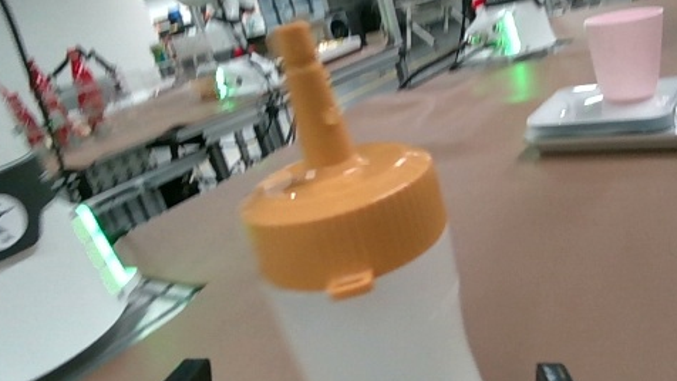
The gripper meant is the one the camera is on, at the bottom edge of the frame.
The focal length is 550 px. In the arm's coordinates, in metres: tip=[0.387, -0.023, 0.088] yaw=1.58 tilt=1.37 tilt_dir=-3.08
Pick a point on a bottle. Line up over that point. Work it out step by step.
Bottle: at (383, 327)
Spot straight below the gripper: (378, 373)
Error right in the image ≈ 0.011 m
Error up in the image ≈ -0.021 m, after correcting for the viewing angle (in raw pixels, the point is above the landing spot)
Image right, in the arm's axes = (cos(yaw), sin(yaw)) = (cos(1.58), sin(1.58)) = (-0.009, 1.000)
Image up, in the arm's axes = (-sin(yaw), cos(yaw)) = (-1.000, -0.009)
Move = error right * image right + error up * image up = 0.011 * (-0.009, 1.000) + (-0.021) * (-1.000, -0.009) = (0.021, 0.011) m
Goal = tip + move = (0.387, -0.023) + (0.021, 0.011) = (0.408, -0.012) m
Distance to move = sqrt(0.021^2 + 0.011^2) = 0.024 m
Lined up before the move (within 0.02 m)? 0.024 >= 0.02, so no
